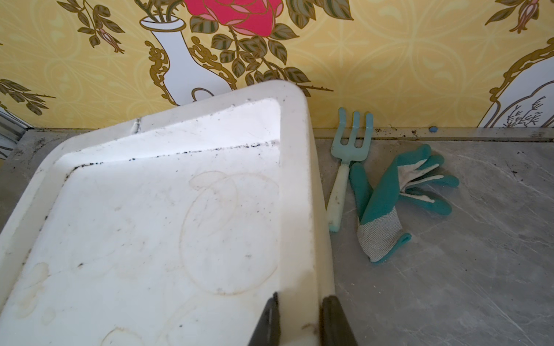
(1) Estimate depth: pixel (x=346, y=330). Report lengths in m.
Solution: That's 0.072 metres.
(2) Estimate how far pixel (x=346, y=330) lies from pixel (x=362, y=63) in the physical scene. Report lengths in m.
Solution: About 0.352 metres, straight-line.
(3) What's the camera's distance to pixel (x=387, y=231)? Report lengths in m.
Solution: About 0.327 metres.
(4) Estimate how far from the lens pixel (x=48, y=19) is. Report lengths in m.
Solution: Somewhere near 0.390 metres.
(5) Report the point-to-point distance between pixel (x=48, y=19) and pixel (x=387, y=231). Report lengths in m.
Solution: Best guess: 0.566 metres.
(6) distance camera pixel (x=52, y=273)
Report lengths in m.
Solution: About 0.181 metres from the camera.
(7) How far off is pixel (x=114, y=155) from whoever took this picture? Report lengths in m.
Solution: I'd say 0.218 metres.
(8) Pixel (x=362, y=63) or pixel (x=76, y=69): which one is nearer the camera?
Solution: Pixel (x=362, y=63) is closer.
